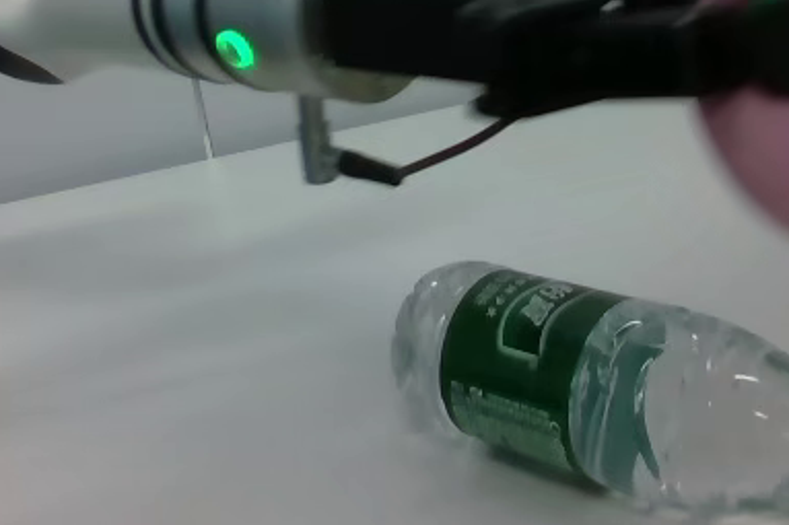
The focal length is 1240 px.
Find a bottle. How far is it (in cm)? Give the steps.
Location: (647, 400)
Edges: (640, 503), (695, 313)
Span in pixels = sqrt((695 - 640)^2 + (503 - 313)^2) = 198 px
Real span ≈ 5.9 cm
Distance = focal length * real span / span in pixels = 1240 * 5.9 / 198 = 36.9 cm
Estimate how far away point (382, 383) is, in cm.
49.3
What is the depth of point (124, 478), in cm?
45.3
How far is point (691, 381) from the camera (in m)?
0.366
